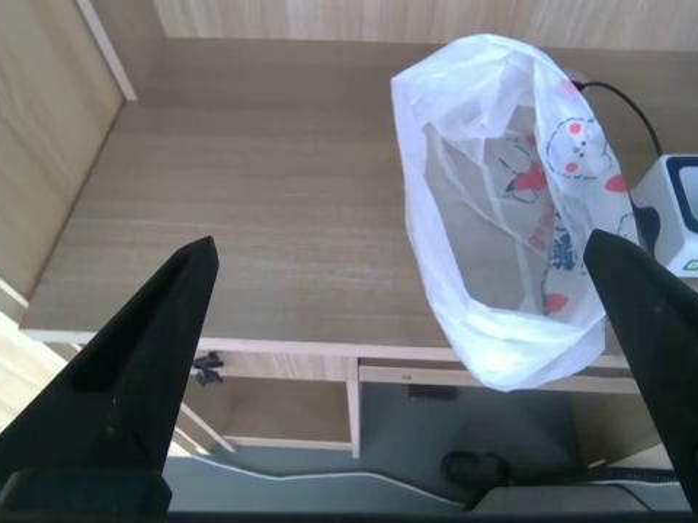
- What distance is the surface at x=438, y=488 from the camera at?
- From where the picture was taken, the surface at x=438, y=488 is about 1025 mm away.
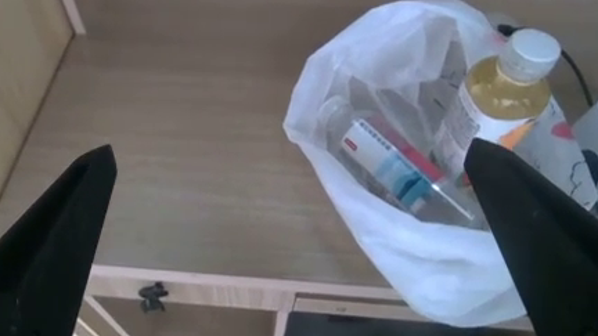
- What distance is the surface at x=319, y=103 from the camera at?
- From where the picture was taken, the surface at x=319, y=103 is about 510 mm away.
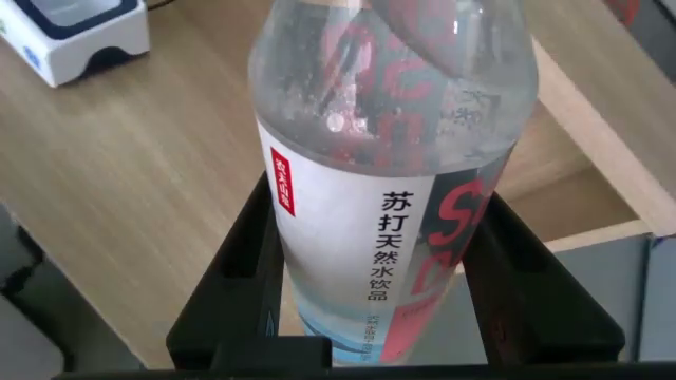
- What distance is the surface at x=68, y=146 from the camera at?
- From where the picture was taken, the surface at x=68, y=146 is about 334 mm away.
